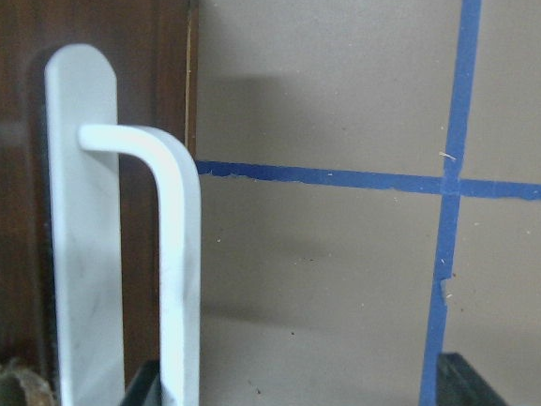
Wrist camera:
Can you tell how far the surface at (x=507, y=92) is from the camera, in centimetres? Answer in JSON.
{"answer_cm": 23.1}
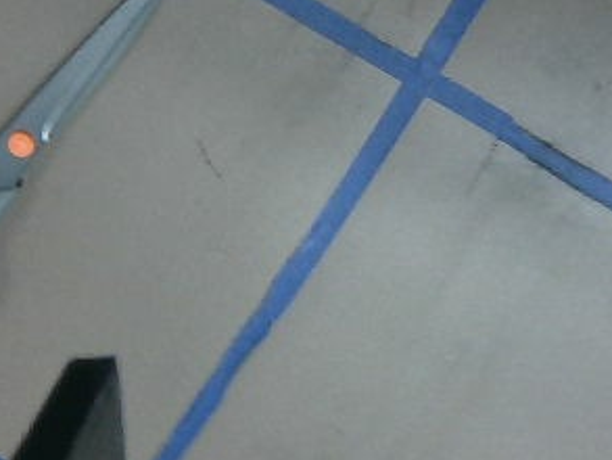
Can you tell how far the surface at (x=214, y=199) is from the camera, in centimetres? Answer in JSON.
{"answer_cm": 37.2}
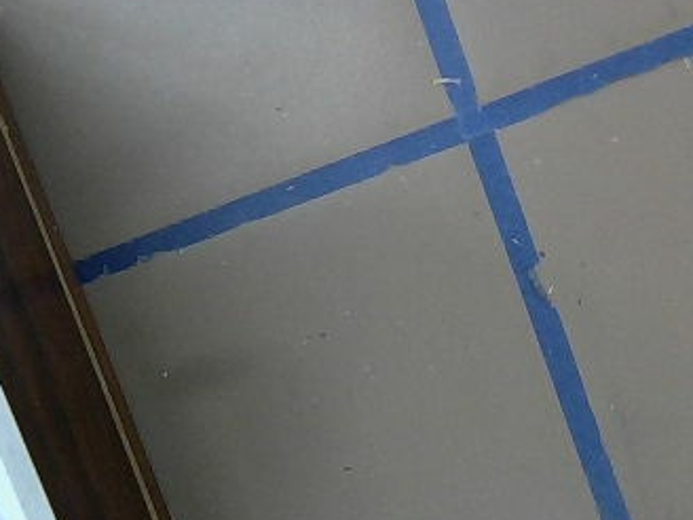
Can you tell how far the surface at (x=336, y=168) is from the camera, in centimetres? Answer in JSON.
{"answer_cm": 35.5}
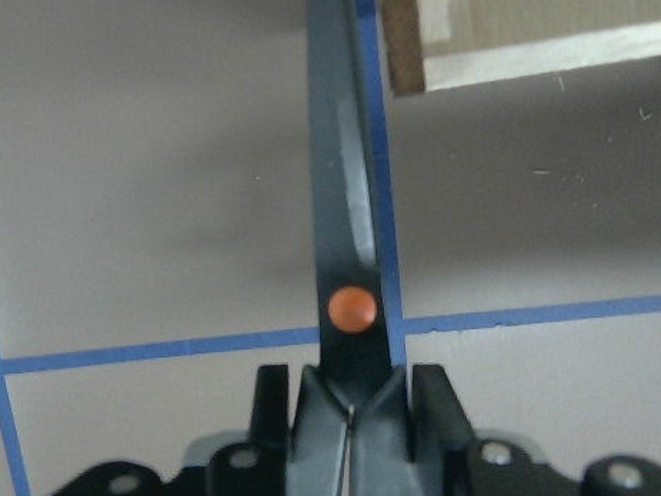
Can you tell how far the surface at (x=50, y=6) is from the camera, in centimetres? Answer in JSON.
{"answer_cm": 34.7}
